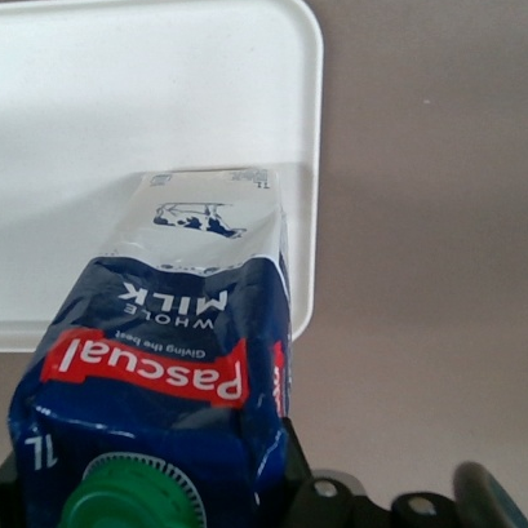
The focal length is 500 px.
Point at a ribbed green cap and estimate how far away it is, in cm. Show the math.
Position in the image: (129, 514)
Edges: (63, 509), (192, 509)
Size in pixels = 192 - 63 = 129 px
Real size ≈ 2.7 cm
Depth = focal length · real size / size in pixels = 500 · 2.7 / 129 = 10.5 cm
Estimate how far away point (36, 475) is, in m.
0.115
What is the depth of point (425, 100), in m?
0.260
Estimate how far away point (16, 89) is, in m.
0.274
